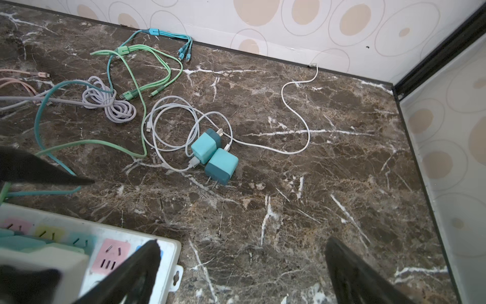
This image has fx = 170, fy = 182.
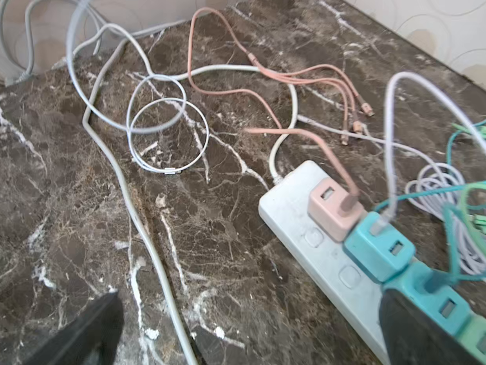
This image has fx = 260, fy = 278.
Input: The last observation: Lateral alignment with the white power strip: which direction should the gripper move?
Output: Right
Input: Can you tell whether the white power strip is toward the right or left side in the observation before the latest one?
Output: Left
